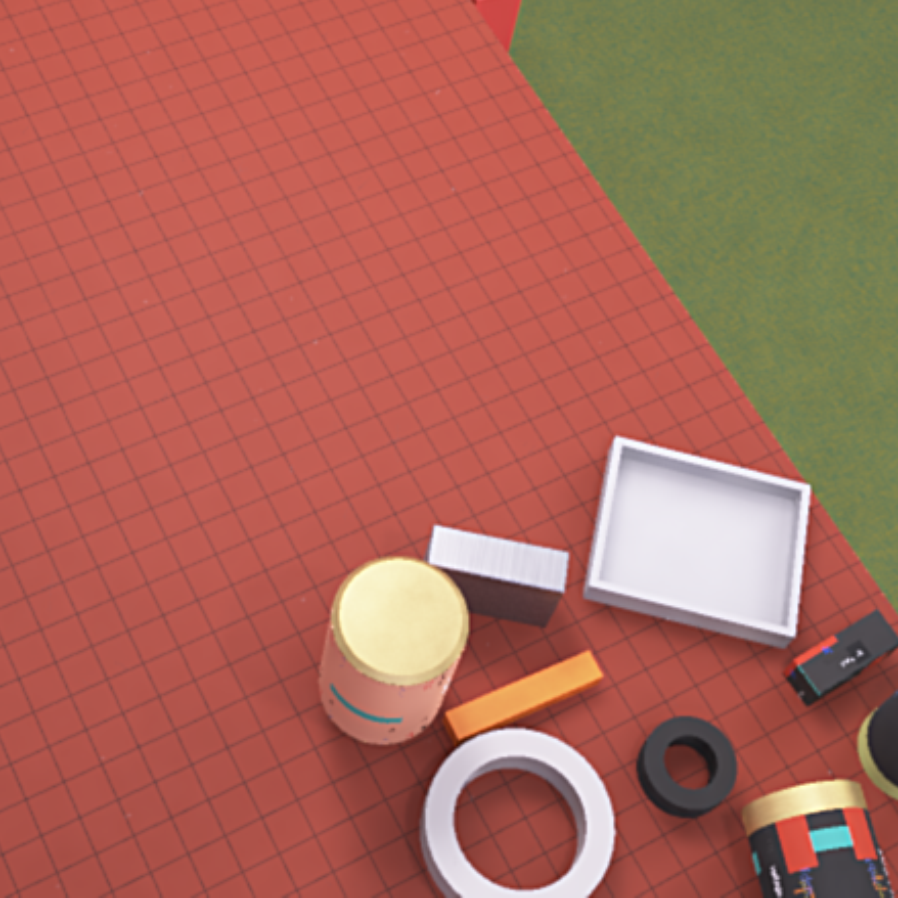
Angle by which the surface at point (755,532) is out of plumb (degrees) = 90 degrees
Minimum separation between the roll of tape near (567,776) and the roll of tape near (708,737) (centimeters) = 3cm
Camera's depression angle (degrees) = 61 degrees
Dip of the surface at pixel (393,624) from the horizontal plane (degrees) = 0 degrees
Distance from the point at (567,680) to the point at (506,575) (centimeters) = 8cm
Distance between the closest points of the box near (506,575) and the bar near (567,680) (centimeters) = 3cm
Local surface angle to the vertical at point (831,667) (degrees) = 90 degrees
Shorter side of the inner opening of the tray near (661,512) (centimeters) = 10cm
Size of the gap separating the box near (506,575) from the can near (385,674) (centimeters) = 2cm
